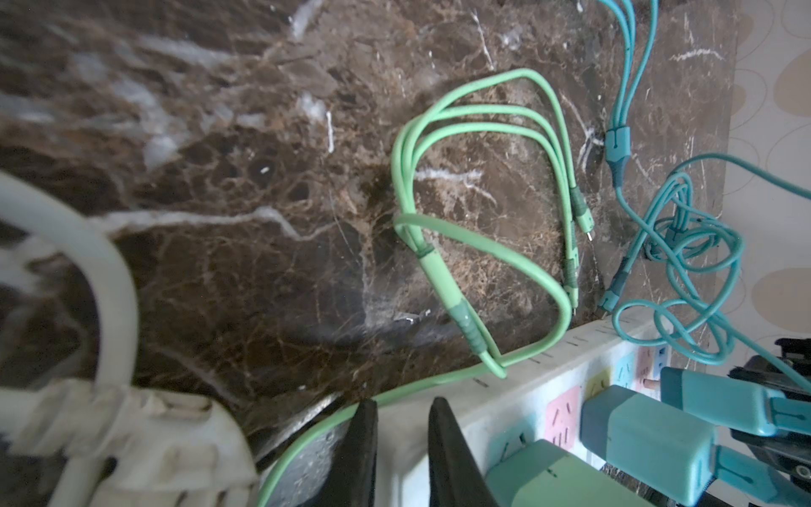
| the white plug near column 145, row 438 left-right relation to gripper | left |
